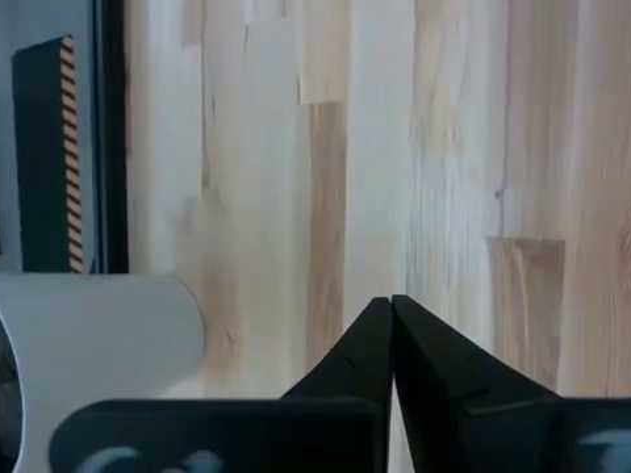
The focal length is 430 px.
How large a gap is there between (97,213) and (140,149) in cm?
6.9

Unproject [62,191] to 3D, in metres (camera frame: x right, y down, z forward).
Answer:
(-1.131, -0.203, 1.993)

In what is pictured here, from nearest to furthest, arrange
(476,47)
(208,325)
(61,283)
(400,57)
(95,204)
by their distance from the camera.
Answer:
(476,47)
(400,57)
(61,283)
(208,325)
(95,204)

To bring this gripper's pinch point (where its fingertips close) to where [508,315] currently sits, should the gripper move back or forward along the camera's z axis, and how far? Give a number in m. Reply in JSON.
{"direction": "forward", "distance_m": 0.120}

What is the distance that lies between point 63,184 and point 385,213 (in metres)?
2.087

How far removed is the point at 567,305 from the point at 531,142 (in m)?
0.088

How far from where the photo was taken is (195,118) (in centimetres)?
34.7

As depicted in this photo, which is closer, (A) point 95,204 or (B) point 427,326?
(B) point 427,326

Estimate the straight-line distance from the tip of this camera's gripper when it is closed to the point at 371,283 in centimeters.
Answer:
16.5

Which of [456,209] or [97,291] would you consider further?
[97,291]

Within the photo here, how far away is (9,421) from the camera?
0.283 meters

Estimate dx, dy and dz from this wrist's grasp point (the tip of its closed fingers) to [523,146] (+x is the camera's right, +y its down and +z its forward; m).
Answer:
(0.093, -0.068, 0.111)

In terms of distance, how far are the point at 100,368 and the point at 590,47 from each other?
326 mm

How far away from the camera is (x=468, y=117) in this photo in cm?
23.4

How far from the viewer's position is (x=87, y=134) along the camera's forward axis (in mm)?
393

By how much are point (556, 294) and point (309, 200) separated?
0.163 metres

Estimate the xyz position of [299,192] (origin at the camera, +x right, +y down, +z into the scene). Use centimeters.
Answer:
(-1.1, -3.0, 29.8)

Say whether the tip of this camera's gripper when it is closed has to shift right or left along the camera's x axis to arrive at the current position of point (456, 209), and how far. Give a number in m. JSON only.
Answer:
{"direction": "right", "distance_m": 0.063}

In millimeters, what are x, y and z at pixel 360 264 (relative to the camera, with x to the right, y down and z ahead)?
(30, 18, 275)

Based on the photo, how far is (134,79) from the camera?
38.2 centimetres

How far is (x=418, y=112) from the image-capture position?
24.9cm

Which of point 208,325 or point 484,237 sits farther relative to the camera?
point 208,325

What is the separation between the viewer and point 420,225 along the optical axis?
25.3 cm

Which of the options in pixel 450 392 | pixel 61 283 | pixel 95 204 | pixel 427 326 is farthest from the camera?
pixel 95 204

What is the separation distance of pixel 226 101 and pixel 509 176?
0.697 ft

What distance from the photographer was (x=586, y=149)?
0.203 meters

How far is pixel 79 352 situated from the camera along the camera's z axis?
0.848 ft
